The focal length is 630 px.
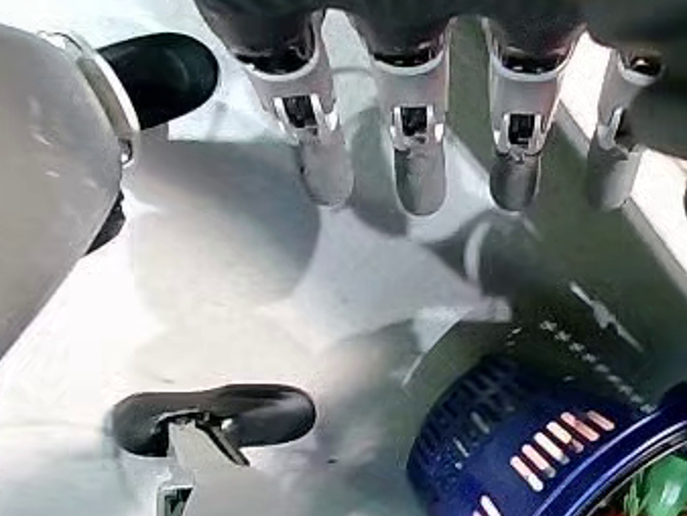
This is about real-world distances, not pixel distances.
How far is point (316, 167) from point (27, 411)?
23.59 inches

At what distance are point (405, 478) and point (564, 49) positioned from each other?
74.2 cm

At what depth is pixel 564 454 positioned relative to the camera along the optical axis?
0.452m

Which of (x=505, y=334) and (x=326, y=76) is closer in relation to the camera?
(x=326, y=76)

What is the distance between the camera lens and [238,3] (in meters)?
0.109

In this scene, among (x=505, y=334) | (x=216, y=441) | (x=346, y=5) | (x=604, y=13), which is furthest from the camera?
(x=505, y=334)

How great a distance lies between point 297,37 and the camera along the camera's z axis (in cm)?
14.3

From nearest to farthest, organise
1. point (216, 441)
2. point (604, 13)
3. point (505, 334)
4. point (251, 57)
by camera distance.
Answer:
1. point (604, 13)
2. point (251, 57)
3. point (216, 441)
4. point (505, 334)

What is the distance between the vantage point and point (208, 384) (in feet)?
2.351

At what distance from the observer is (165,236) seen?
67.2 centimetres

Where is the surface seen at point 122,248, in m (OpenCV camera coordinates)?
(-0.204, -0.004, 0.669)

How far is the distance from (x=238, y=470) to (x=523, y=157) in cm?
36.4

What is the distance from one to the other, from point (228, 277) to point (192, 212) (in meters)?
0.072

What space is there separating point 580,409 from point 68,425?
0.513m

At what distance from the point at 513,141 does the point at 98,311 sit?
1.816 ft

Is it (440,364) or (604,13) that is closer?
(604,13)

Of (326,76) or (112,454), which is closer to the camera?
(326,76)

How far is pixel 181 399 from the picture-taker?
0.647 metres

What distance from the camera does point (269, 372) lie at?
0.723 metres

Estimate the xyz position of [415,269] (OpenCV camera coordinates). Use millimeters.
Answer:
(80, 13, 715)

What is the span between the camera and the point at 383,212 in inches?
27.28

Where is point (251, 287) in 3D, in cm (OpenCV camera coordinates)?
(-9.3, 3.3, 69.7)

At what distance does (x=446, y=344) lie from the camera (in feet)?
2.448
